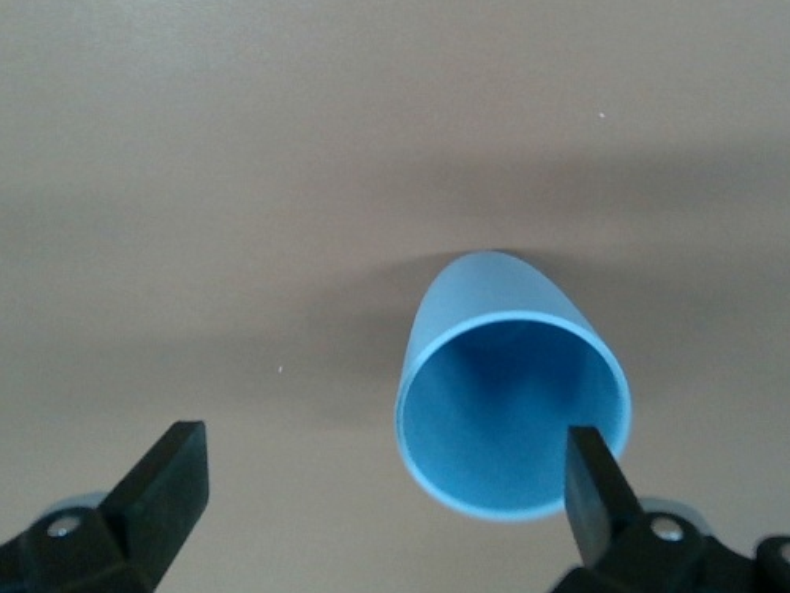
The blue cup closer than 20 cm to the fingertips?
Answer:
yes
